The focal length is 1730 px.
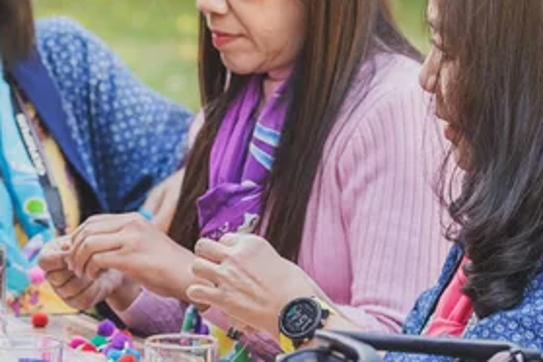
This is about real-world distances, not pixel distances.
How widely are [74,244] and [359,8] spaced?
708mm

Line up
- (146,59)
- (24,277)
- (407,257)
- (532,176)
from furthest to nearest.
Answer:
(146,59) → (24,277) → (407,257) → (532,176)

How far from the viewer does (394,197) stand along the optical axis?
304cm

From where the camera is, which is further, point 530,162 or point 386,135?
point 386,135

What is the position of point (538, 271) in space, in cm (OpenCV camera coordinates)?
(36, 12, 235)

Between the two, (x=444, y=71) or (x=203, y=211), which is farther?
(x=203, y=211)

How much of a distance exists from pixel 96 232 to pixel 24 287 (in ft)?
2.14

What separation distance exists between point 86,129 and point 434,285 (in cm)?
140

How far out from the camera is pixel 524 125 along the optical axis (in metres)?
2.39

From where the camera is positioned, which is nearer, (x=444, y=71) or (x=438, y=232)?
(x=444, y=71)

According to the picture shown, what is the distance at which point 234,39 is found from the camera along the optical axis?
128 inches

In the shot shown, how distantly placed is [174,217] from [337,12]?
0.59m

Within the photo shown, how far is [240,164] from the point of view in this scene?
133 inches

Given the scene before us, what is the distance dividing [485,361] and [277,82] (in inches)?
55.4

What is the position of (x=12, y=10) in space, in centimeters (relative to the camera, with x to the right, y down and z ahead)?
(-56, -37, 376)

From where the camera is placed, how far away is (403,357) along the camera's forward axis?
248 centimetres

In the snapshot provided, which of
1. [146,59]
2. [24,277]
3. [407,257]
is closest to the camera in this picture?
[407,257]

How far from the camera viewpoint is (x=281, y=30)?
3.23 meters

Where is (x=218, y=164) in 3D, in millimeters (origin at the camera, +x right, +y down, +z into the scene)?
(-104, -33, 3410)

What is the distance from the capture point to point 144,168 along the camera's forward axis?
3945mm

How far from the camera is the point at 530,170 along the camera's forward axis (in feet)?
7.77

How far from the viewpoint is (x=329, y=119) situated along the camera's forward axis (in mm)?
3179

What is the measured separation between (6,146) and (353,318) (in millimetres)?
1165
